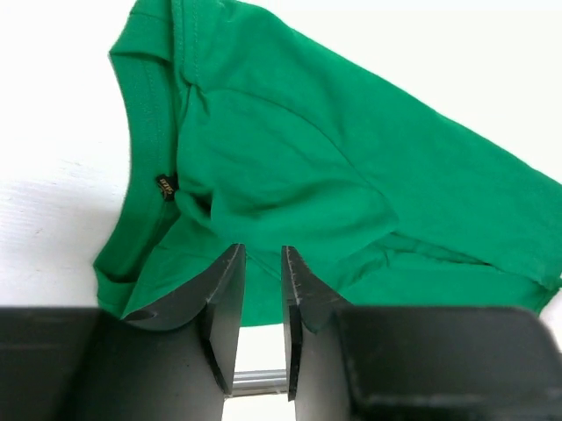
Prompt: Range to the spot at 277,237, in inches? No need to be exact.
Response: 10 inches

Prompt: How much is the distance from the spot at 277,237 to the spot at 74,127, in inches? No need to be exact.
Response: 6 inches

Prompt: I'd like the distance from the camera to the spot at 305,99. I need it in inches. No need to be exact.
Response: 9 inches

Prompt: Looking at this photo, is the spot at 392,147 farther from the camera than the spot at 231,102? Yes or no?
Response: yes

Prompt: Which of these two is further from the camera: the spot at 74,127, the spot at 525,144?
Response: the spot at 525,144

